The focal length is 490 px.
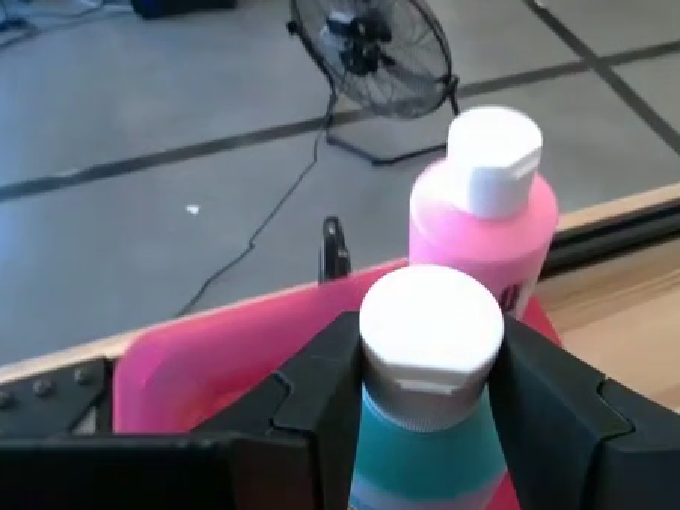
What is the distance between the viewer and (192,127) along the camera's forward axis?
1.87 m

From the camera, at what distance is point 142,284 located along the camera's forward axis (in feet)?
4.72

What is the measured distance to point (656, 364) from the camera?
0.25 metres

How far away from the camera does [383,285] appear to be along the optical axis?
0.326 ft

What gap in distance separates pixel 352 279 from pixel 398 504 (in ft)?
0.45

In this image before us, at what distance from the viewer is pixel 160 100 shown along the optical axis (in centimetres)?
200.2

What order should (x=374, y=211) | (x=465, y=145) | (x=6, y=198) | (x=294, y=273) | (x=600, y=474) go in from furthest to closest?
(x=6, y=198) → (x=374, y=211) → (x=294, y=273) → (x=465, y=145) → (x=600, y=474)

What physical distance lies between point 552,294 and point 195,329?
20.4 cm

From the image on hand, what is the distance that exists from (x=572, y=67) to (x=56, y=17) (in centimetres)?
241.3

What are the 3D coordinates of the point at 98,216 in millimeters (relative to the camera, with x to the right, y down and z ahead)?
(-765, -123, 1631)

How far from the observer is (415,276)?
0.10 meters

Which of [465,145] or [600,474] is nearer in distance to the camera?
[600,474]

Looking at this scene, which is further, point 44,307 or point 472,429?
point 44,307

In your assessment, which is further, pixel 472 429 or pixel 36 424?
pixel 36 424

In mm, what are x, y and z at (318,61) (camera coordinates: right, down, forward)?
(-63, -609, 1551)

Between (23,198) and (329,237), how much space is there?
1.79m

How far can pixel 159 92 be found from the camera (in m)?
2.03

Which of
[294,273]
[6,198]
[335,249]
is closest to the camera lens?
[335,249]

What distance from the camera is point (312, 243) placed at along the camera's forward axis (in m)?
1.45

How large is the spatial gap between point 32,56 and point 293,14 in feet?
4.79

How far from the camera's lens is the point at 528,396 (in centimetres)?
8.0

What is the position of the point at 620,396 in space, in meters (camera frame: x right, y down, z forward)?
(0.040, 0.020, 0.065)

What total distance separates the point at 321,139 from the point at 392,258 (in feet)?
1.96
